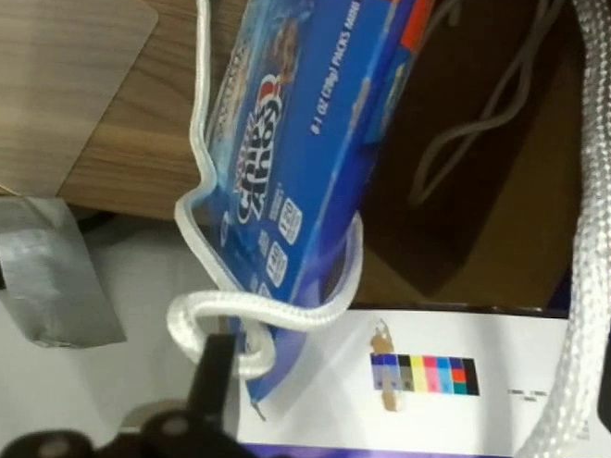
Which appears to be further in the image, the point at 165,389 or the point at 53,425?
the point at 165,389

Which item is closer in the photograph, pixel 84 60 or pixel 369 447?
pixel 369 447

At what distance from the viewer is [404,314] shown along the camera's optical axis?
0.265 metres

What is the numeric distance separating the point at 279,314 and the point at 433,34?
26.0cm

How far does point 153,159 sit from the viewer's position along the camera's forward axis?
39.8 cm

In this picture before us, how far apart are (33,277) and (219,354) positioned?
240mm

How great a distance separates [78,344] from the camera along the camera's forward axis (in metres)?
0.332

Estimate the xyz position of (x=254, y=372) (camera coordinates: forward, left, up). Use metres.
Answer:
(0.190, 0.015, -0.041)

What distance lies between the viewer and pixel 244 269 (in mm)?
224

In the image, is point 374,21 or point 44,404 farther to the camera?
point 44,404

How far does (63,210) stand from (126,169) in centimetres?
4.3

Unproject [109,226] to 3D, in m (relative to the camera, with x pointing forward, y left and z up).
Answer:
(0.415, 0.120, 0.001)

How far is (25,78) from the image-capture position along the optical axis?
0.368m

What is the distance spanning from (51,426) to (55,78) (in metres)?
0.190

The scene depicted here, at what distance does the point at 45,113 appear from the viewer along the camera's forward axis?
378mm

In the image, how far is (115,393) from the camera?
1.007 feet

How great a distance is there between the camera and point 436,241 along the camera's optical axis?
433 mm

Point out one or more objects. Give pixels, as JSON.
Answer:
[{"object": "thick white rope", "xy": [595, 205]}, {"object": "thin white rope", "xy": [203, 77]}]
